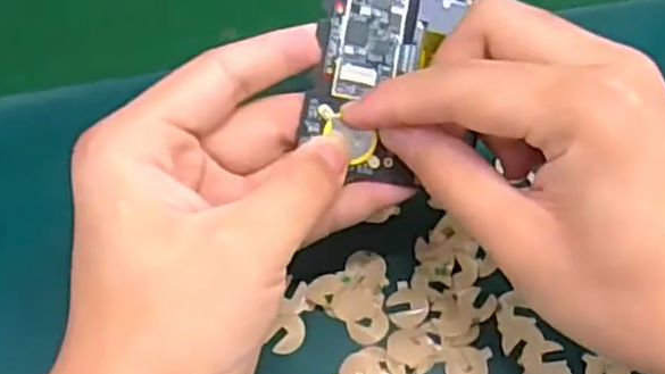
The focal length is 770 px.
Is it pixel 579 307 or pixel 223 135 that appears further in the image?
pixel 223 135

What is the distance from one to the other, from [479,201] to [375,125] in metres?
0.046

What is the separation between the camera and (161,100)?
25.2 cm

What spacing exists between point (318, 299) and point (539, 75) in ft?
0.490

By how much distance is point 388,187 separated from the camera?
289 millimetres

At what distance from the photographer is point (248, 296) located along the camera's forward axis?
0.229 meters

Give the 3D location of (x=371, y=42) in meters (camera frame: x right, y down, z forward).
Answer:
(0.015, -0.054, 0.285)

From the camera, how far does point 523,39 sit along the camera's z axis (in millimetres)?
248

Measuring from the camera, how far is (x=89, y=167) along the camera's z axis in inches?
9.65

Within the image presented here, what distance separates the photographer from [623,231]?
21.7 centimetres

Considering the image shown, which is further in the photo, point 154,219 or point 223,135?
point 223,135

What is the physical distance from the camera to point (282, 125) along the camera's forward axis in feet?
0.921

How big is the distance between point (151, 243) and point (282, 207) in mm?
40

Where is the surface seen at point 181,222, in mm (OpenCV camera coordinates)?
(-44, 10, 233)

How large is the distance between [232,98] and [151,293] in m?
0.076

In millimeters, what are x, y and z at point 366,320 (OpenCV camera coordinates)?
(15, 56, 325)

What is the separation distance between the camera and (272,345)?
12.76 inches

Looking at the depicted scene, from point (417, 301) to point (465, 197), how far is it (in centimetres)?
8.8

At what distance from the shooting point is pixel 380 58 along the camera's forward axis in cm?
28.5
